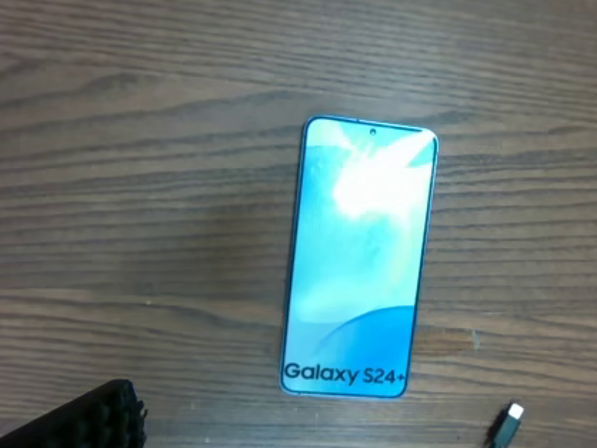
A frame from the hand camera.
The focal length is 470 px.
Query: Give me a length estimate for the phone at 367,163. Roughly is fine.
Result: 6 inches.
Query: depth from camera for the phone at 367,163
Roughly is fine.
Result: 10 inches.
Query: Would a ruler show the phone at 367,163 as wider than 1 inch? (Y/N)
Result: Y.
